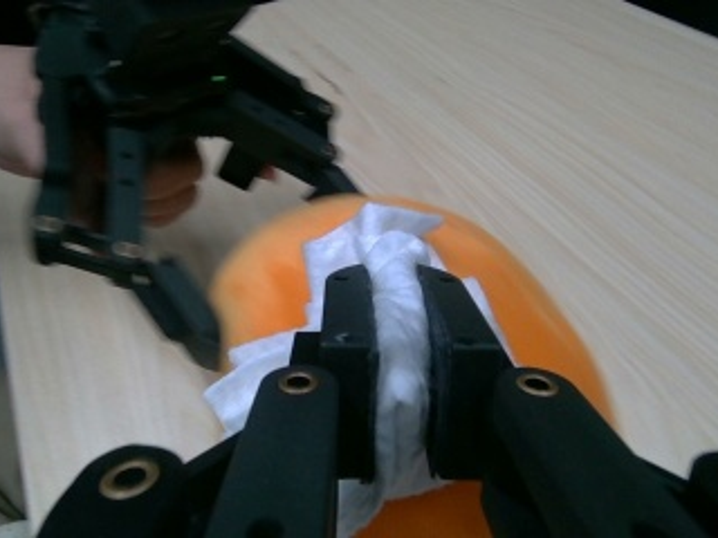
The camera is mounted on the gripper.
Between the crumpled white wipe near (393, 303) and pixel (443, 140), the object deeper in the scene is pixel (443, 140).
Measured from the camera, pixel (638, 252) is 27.9 centimeters away.
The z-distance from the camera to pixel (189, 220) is 29.6 centimeters.
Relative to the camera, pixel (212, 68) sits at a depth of 18.8 centimeters.
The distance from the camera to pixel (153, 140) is 17.8 centimeters.
